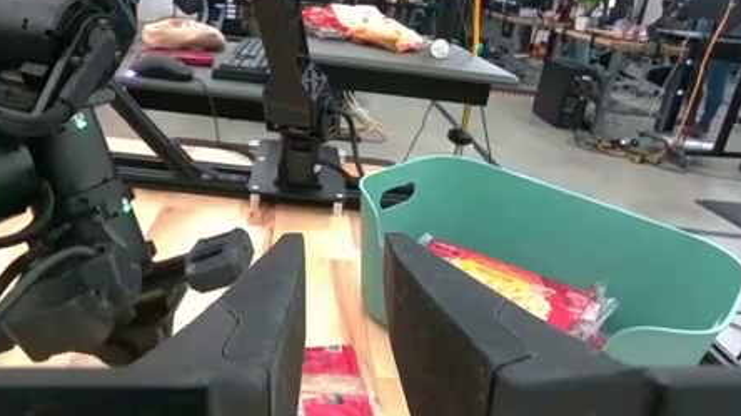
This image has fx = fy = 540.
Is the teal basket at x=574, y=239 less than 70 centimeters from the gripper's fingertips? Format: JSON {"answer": true}
